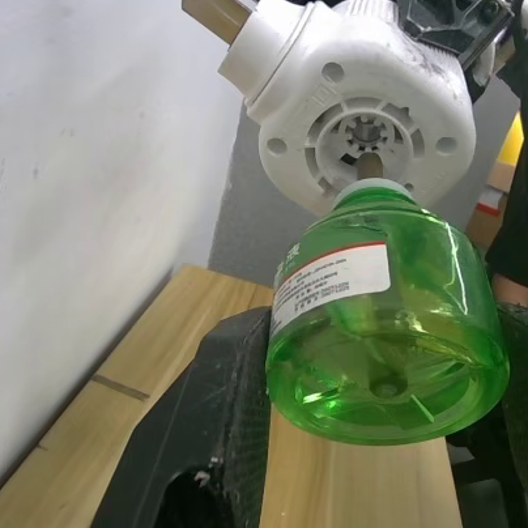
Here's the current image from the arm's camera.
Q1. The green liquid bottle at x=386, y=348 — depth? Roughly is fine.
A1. 8 cm

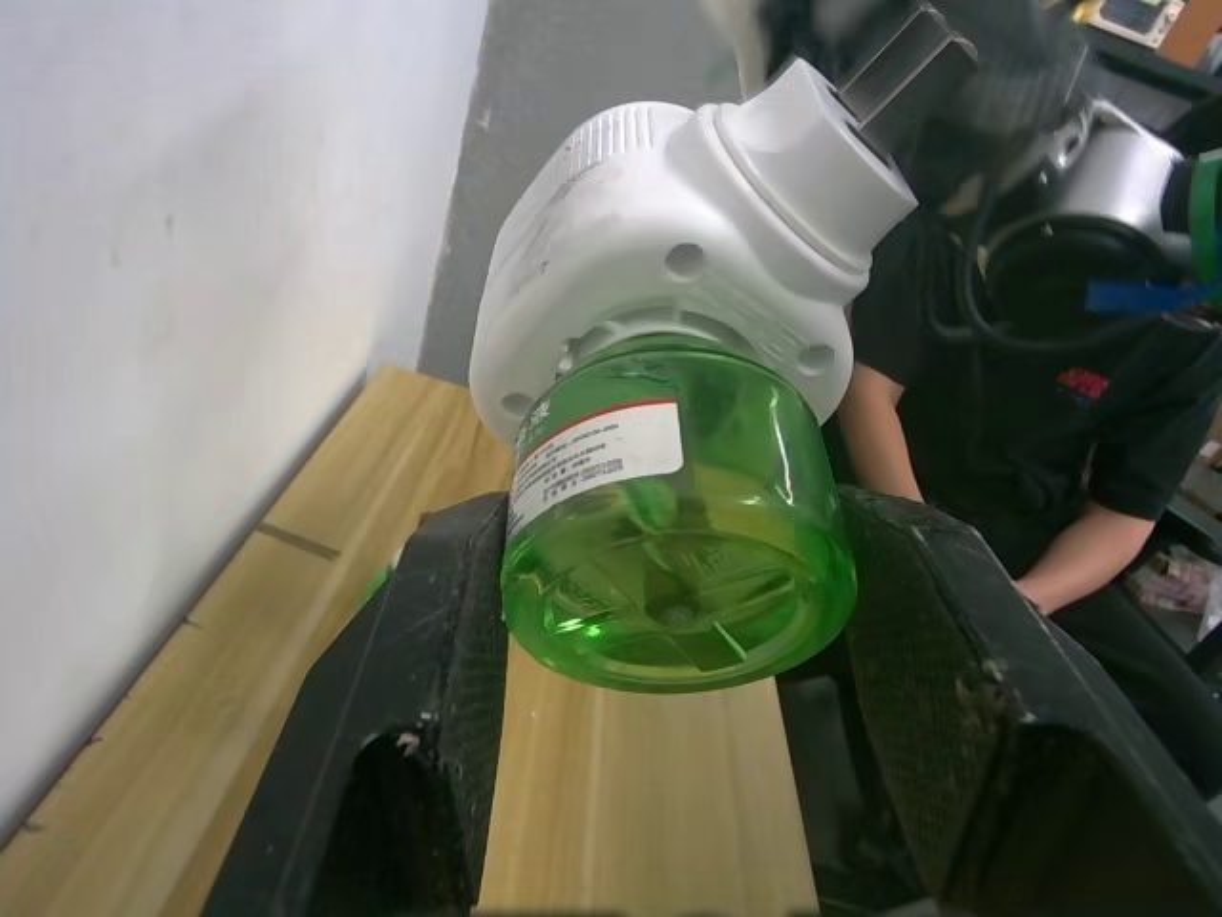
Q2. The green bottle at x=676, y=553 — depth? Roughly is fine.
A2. 8 cm

